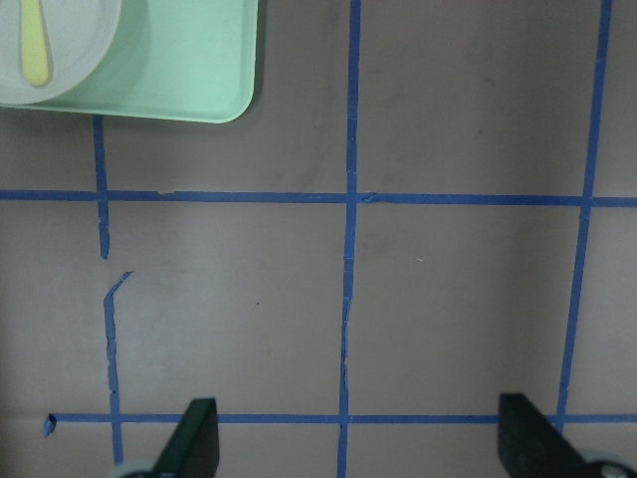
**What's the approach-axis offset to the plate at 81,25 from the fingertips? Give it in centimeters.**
28.0 cm.

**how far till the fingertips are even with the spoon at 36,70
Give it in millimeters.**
278 mm.

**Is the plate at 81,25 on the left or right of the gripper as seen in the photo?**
Left.

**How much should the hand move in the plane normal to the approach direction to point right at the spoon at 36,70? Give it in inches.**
Left: 10.8 in / up: 7.3 in.

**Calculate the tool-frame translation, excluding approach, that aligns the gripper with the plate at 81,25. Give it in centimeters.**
Left: 23.2 cm / up: 22.5 cm.

